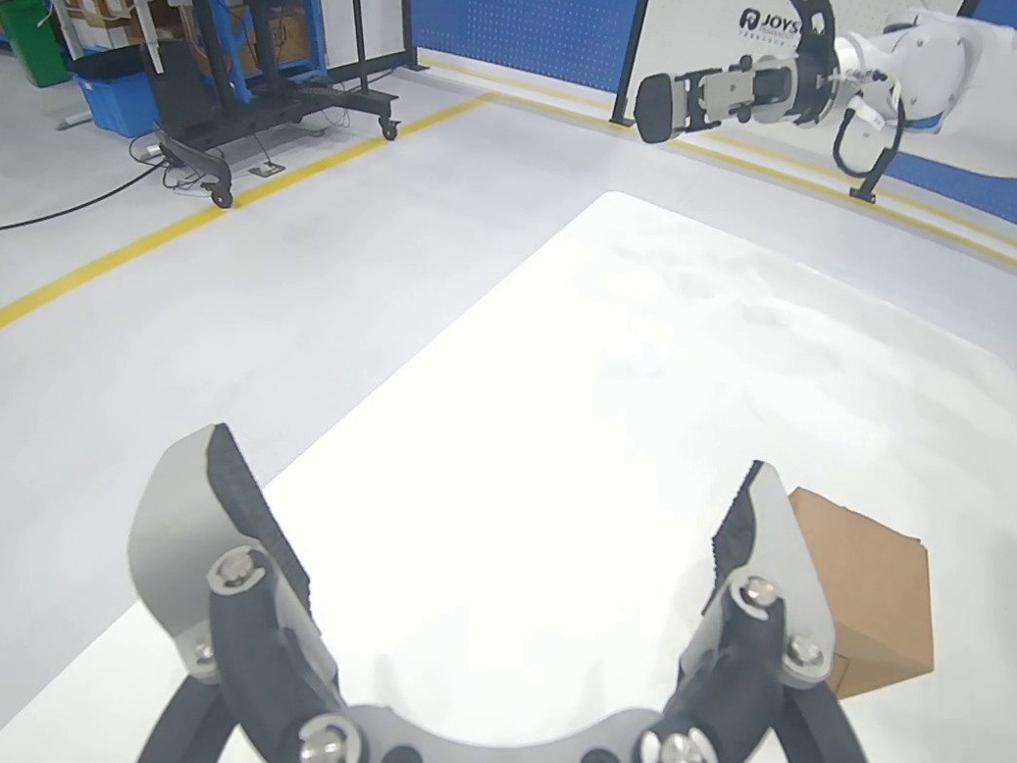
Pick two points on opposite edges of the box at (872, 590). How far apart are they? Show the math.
Real size ≈ 9.3 cm
Edge pixels: (855, 512), (893, 682)
Size in the image = sqrt((893 - 855)^2 + (682 - 512)^2) = 174 px
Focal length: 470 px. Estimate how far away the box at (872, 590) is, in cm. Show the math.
Depth = focal length * real size / size in the image = 470 * 9.3 / 174 = 25.1 cm
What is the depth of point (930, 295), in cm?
186.4
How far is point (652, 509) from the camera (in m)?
0.35
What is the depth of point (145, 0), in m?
1.63
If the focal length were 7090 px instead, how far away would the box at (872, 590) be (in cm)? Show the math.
Depth = focal length * real size / size in the image = 7090 * 9.3 / 174 = 378.9 cm
